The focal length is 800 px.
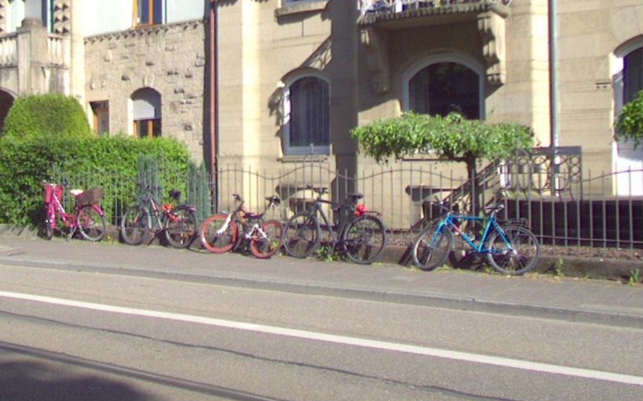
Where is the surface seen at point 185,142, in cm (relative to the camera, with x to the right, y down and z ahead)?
(-364, -150, 2121)

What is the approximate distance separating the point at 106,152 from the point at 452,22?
7.77m

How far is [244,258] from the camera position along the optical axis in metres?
12.7

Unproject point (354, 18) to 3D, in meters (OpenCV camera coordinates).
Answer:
(0.73, -4.11, 18.80)

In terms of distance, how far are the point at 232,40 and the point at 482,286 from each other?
1188 cm

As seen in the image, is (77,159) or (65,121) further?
(65,121)

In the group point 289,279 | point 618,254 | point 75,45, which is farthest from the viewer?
point 75,45

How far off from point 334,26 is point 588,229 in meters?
8.27

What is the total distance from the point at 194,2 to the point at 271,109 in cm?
372

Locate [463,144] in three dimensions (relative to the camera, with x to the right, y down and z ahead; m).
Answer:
(2.12, -0.86, 12.99)

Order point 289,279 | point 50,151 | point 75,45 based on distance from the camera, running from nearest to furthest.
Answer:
point 289,279
point 50,151
point 75,45

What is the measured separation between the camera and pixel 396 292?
9671mm

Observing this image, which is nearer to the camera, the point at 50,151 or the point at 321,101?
the point at 50,151

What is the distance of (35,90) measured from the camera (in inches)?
845

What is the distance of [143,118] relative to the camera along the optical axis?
22239 millimetres

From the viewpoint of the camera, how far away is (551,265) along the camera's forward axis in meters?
10.9

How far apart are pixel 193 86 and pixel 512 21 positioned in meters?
8.33

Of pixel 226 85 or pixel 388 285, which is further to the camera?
pixel 226 85

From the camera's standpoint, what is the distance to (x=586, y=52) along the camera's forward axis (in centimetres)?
1655

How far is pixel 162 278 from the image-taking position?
1097 cm

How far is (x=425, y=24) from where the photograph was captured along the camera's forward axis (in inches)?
682

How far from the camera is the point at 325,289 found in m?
9.94

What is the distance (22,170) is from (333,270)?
7780mm
